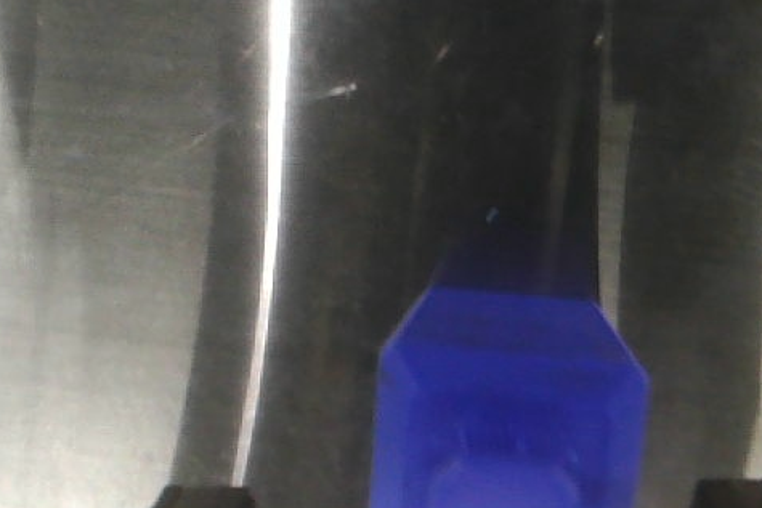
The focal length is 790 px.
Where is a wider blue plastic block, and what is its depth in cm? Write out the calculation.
Position in the image: (514, 393)
Edges: (376, 439), (638, 458)
Span in the image = sqrt((638 - 376)**2 + (458 - 439)**2) = 263 px
Actual span ~ 4.2 cm
Depth = focal length * actual span / span in the image = 790 * 4.2 / 263 = 12.6 cm
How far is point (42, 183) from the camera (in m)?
0.20
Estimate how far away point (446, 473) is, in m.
0.12
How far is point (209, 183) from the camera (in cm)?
19.6
